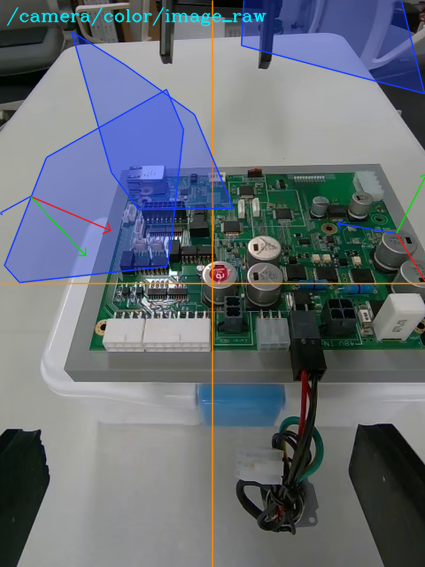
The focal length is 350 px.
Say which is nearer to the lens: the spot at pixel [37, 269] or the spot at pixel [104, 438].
The spot at pixel [104, 438]

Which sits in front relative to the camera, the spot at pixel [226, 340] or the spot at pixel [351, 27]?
The spot at pixel [226, 340]

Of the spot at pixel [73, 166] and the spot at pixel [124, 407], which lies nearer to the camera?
The spot at pixel [124, 407]

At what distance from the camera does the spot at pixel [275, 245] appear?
183 millimetres

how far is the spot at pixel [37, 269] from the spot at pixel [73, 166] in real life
214 millimetres

